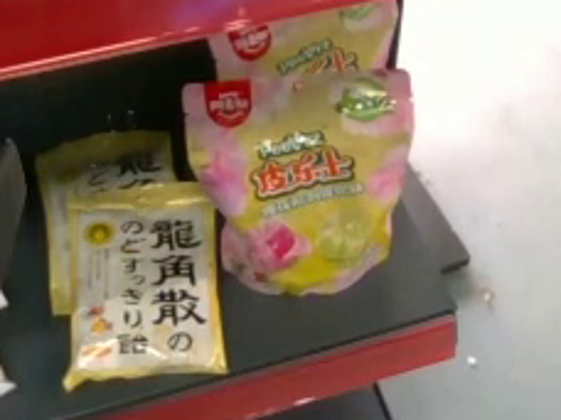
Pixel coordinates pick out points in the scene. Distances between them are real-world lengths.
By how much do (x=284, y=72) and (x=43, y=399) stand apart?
32.9 centimetres

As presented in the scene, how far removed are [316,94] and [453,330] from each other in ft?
0.850

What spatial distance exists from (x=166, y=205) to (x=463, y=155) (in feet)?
2.967

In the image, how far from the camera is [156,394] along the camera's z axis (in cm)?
66.5

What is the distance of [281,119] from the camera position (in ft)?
2.013

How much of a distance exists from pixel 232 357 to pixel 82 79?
303 mm

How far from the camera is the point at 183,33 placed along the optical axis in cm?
34.9

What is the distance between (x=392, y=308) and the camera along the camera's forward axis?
0.722 metres

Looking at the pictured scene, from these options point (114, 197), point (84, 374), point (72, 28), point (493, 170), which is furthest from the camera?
point (493, 170)

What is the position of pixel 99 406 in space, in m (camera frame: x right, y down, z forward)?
(-0.146, 0.160, 0.659)

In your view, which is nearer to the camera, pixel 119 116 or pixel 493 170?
pixel 119 116

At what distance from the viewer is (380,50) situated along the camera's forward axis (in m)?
0.622

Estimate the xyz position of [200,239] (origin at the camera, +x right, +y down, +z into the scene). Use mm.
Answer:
(-71, 27, 733)

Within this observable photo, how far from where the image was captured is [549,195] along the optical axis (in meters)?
1.476

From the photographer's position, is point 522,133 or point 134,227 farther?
point 522,133

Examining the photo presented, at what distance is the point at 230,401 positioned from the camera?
27.02 inches

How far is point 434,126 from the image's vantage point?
1564 mm

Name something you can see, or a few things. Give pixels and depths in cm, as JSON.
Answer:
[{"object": "packets", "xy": [158, 278], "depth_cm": 70.5}]
